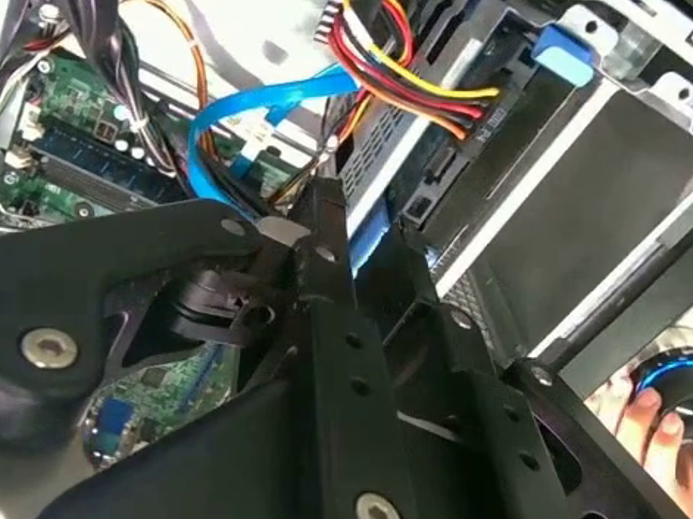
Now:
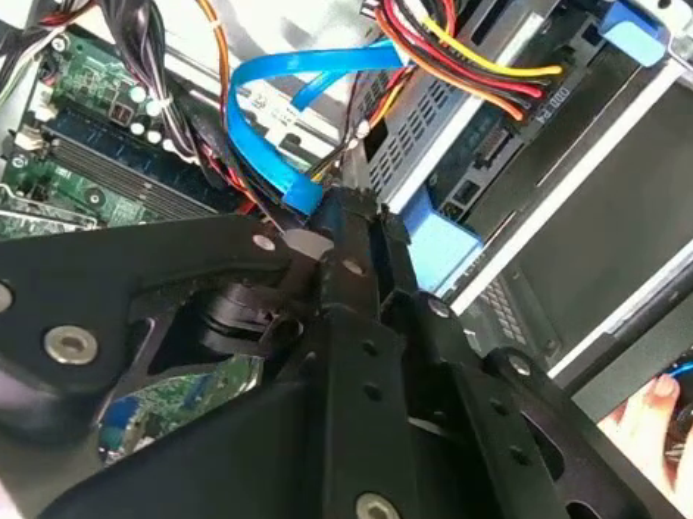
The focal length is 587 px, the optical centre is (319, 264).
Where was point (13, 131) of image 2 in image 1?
[4, 150]
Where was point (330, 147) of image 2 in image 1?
[308, 157]
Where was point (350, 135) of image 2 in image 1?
[321, 149]
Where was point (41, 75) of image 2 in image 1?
[28, 96]
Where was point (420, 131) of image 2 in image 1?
[379, 147]
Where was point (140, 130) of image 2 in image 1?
[124, 146]
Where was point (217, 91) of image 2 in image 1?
[195, 106]
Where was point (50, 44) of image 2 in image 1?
[36, 67]
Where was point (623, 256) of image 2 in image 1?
[582, 262]
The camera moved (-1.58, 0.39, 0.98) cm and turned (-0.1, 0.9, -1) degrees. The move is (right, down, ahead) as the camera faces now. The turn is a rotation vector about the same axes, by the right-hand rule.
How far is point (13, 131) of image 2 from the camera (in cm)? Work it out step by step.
Same point in image 1: (4, 150)
Lens distortion: small
Corrected for the turn = (4, 150) rotated by (0.1, -0.9, 1) degrees = (-6, 142)
Disparity in x = -6 - 13 = -19 px
Pixels from centre = -6 - 319 = -325 px
Depth = (focal length * move right - pixels from centre * move ahead) / disparity = (587 * (-1.58) - (-325) * 0.98) / (-19) = (-927.46 - (-318.5)) / (-19) = -608.96 / (-19) = 32.1 cm
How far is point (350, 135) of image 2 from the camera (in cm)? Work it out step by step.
Same point in image 1: (321, 149)
Lens distortion: small
Corrected for the turn = (321, 149) rotated by (0.1, -0.9, 1) degrees = (314, 148)
Disparity in x = 314 - 350 = -36 px
Pixels from centre = 314 - 319 = -5 px
Depth = (focal length * move right - pixels from centre * move ahead) / disparity = (587 * (-1.58) - (-5) * 0.98) / (-36) = (-927.46 - (-4.9)) / (-36) = -922.56 / (-36) = 25.6 cm
